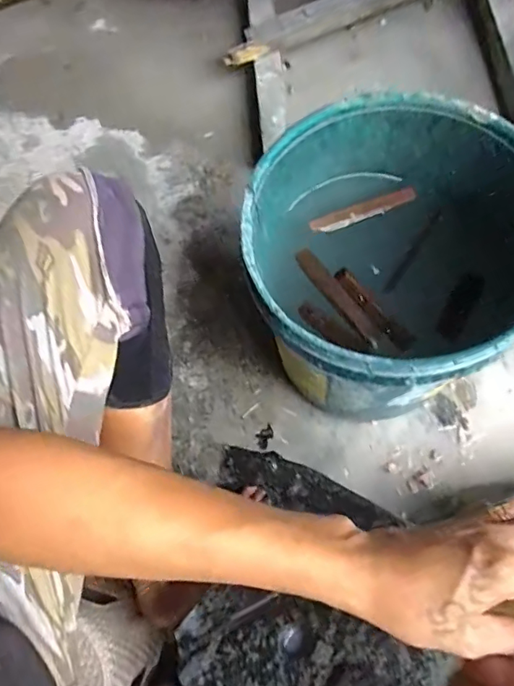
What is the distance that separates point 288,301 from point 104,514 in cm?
32.8

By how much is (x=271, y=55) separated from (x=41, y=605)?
3.087ft

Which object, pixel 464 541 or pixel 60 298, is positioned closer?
pixel 464 541

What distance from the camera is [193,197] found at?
0.868m

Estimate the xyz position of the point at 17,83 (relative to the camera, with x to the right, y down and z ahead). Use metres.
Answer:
(-0.478, -0.516, 1.006)

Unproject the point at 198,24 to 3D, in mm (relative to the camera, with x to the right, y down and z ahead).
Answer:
(-118, -643, 1017)

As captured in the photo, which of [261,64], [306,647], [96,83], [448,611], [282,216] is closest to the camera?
[448,611]

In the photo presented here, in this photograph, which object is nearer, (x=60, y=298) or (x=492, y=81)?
(x=60, y=298)

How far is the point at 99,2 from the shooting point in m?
1.125

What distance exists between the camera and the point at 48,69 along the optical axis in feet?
3.341

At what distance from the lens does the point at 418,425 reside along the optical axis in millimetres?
715

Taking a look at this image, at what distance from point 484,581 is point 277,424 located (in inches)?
18.42

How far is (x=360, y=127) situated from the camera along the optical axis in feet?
1.810

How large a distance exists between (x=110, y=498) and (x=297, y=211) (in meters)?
0.422

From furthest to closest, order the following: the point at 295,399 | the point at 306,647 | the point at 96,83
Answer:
the point at 96,83
the point at 295,399
the point at 306,647

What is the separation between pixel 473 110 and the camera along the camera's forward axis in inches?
20.13

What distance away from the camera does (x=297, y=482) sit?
477 mm

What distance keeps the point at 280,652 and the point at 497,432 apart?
1.496ft

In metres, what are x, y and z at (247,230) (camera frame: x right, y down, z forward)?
(-0.009, -0.111, 0.489)

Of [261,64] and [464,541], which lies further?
[261,64]

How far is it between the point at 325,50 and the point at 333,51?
2.0cm

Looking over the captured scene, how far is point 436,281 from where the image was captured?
588 mm

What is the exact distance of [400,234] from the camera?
1.982 feet
